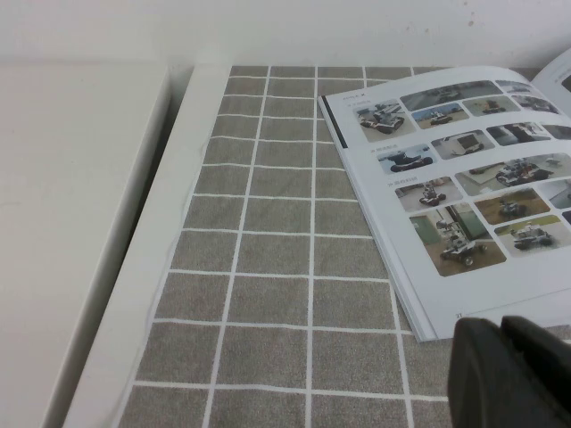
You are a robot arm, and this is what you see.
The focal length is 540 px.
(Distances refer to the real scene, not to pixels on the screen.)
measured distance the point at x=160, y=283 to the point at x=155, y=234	0.05 metres
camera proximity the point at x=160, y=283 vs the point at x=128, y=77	the point at x=160, y=283
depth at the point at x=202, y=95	0.52 metres
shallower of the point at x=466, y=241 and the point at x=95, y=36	the point at x=466, y=241
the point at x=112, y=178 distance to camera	0.41 metres
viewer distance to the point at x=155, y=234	0.36 metres
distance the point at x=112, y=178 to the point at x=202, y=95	0.15 metres
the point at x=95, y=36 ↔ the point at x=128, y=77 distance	0.05 metres
